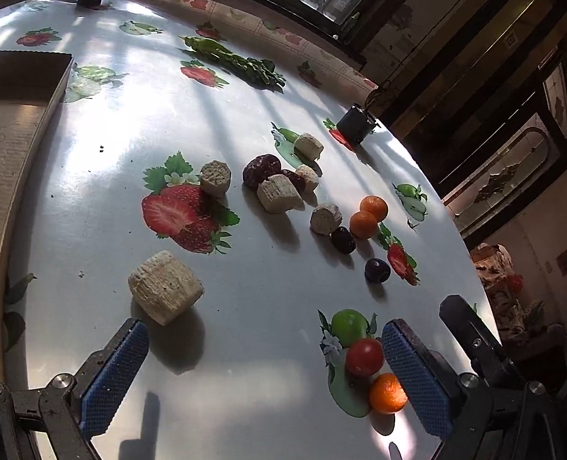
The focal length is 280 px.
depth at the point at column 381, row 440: 161 mm.
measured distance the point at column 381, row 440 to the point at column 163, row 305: 191 mm.
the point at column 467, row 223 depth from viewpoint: 2383 mm.
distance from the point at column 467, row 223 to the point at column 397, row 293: 2731 mm.
